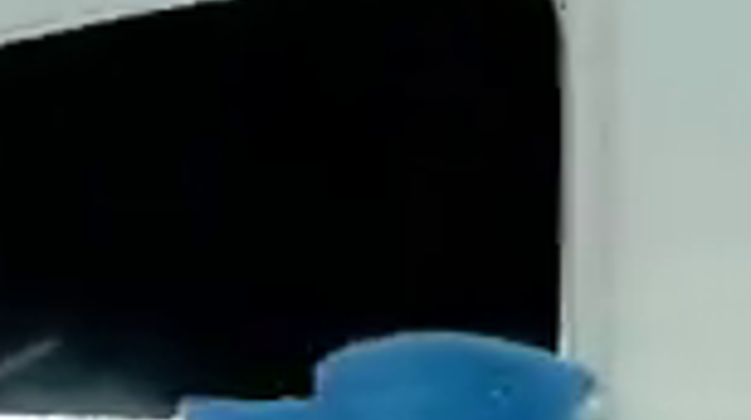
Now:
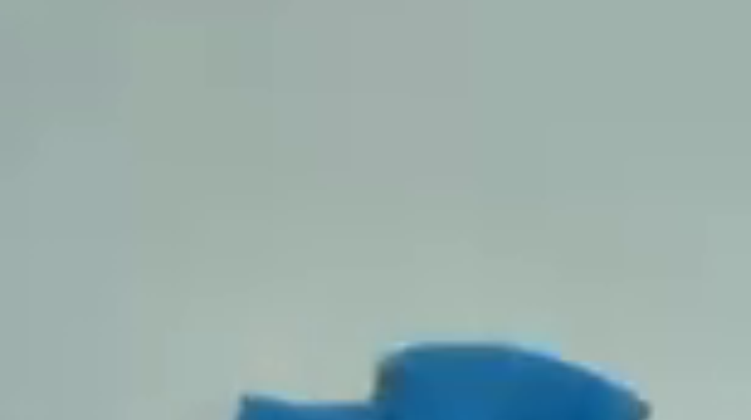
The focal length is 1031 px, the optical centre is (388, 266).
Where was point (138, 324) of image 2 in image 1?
out of view
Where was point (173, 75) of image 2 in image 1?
out of view
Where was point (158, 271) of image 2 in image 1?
out of view
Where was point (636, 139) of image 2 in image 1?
out of view
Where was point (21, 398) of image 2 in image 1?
out of view
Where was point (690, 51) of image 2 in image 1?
out of view
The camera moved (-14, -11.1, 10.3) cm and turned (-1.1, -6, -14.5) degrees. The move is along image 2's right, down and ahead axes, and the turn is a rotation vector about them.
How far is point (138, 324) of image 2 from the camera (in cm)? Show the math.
Same point in image 1: out of view, so can't triangulate
Estimated depth ~ 18.2 cm
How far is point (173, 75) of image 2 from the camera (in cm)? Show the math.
Same point in image 1: out of view, so can't triangulate
Estimated depth ~ 20.5 cm
